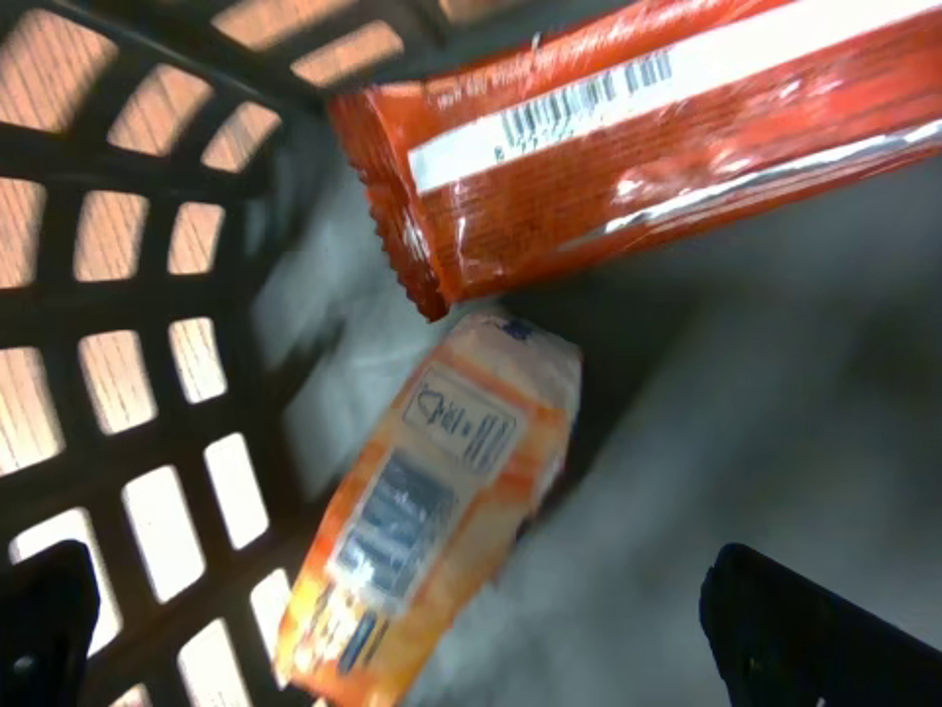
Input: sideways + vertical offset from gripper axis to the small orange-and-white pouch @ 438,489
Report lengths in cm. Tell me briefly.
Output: 0.8 cm right and 0.4 cm up, roughly.
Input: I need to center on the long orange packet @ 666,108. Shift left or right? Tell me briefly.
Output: Right.
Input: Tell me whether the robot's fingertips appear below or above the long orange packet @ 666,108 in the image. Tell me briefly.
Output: In the image, the robot's fingertips are below the long orange packet @ 666,108.
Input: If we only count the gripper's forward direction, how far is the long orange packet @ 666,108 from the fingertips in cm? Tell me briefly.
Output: Still 4.8 cm.
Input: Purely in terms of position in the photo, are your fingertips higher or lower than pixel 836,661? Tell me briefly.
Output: In the photo, the fingertips appear higher than pixel 836,661.
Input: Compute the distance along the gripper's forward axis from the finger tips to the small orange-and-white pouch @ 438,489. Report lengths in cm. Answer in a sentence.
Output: I'd say 1.7 cm.
